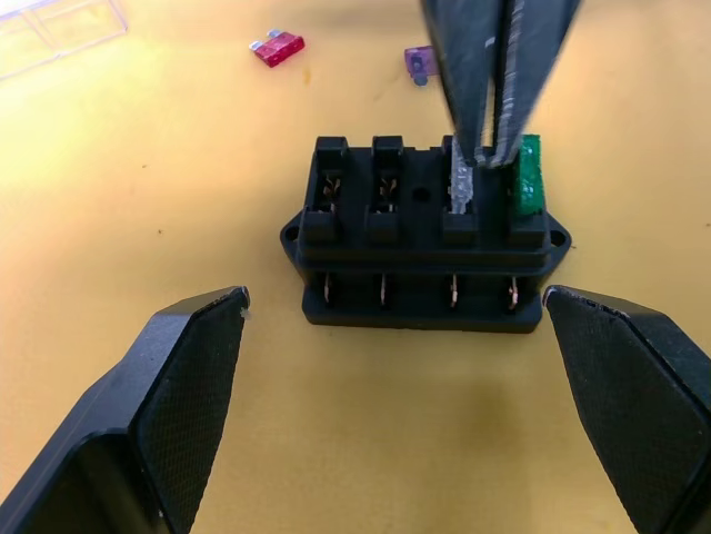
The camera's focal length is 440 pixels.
At what distance from the camera does the grey fuse at 462,193 appear? A rough figure will do. Reply in plain English.
That's 4 inches.
Figure out whether the green fuse at 529,179 or the purple fuse at 417,61 is nearer the camera. Reply in plain English.
Closer: the green fuse
Can you tell how far the red fuse at 278,48 is from the camera? A rough figure will do. Reply in plain English.
It's roughly 7 inches from the lens.
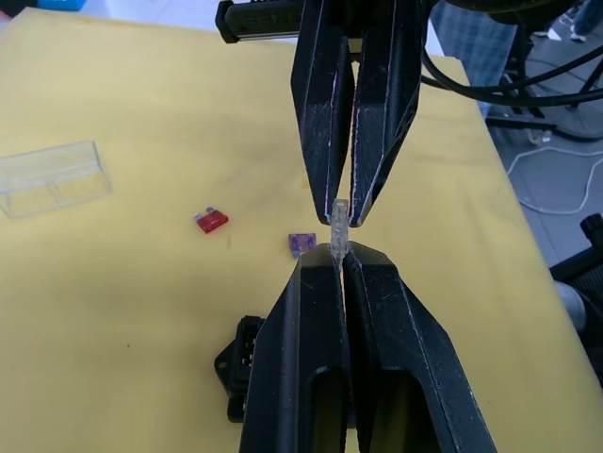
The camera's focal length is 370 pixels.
At what distance from the camera does pixel 494,231 appear? A rough figure will do. Reply in plain English.
That's 10 inches.
Figure out whether pixel 324,124 or pixel 506,293 is nearer the camera. Reply in plain English.
Closer: pixel 324,124
Can you tell how far pixel 199,357 is from the camera? A rough figure will do. Reply in plain English.
It's roughly 7 inches from the lens.
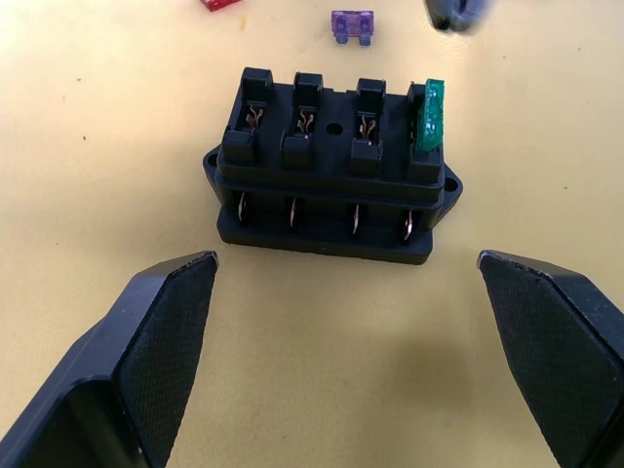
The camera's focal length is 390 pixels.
At what distance from the camera does the green fuse at 431,115 appear? A rough figure will do. Reply in plain English.
That's 4 inches.
Figure out whether the fuse box at 331,166 or the yellow mat at 118,146 is nearer the camera. Reply in plain English.
Closer: the fuse box
Can you tell how far pixel 98,163 is from the camera? A rough figure will do. Reply in plain English.
It's roughly 5 inches from the lens.
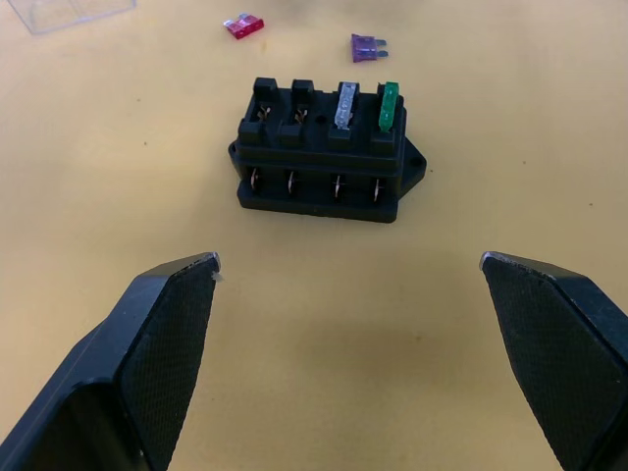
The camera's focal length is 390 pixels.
At what distance from the camera does the green fuse at 388,105 appear? A rough figure will do. Reply in plain English.
That's 5 inches.
Figure out whether the grey fuse at 346,103 or the red fuse at 243,26 is nearer the camera. Reply in plain English.
Closer: the grey fuse
Can you tell how far pixel 192,202 is from the camera? A rough figure will do. Reply in plain English.
It's roughly 6 inches from the lens.
